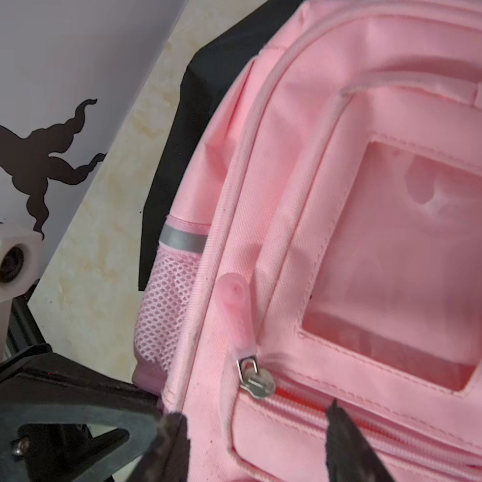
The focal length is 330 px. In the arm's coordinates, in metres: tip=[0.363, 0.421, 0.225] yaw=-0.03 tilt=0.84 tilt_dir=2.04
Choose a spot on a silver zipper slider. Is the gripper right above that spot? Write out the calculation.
Silver zipper slider: at (258, 383)
Going straight down, the gripper lands at: (332, 398)
Error right in the image ≈ -0.027 m
Error up in the image ≈ 0.005 m
Image right, in the arm's axes = (cos(yaw), sin(yaw)) = (cos(-0.03), sin(-0.03)) = (1.000, -0.030)
Image up, in the arm's axes = (-sin(yaw), cos(yaw)) = (0.030, 1.000)
Move = error right × image right + error up × image up = -0.027 × (1.000, -0.030) + 0.005 × (0.030, 1.000) = (-0.027, 0.006) m
Goal = tip + move = (0.363, 0.421) + (-0.027, 0.006) = (0.336, 0.427) m
Length of the move = √((-0.027)² + 0.006²) = 0.028 m
Lined up (within 0.02 m)? 0.028 ≥ 0.02, so no
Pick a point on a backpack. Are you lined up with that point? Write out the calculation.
Backpack: at (448, 246)
Going straight down, the gripper lands at: (332, 398)
Error right in the image ≈ 0.051 m
Error up in the image ≈ 0.060 m
Image right, in the arm's axes = (cos(yaw), sin(yaw)) = (cos(-0.03), sin(-0.03)) = (1.000, -0.030)
Image up, in the arm's axes = (-sin(yaw), cos(yaw)) = (0.030, 1.000)
Move = error right × image right + error up × image up = 0.051 × (1.000, -0.030) + 0.060 × (0.030, 1.000) = (0.053, 0.058) m
Goal = tip + move = (0.363, 0.421) + (0.053, 0.058) = (0.416, 0.479) m
Length of the move = √(0.053² + 0.058²) = 0.079 m
Lined up (within 0.02 m)? 0.079 ≥ 0.02, so no
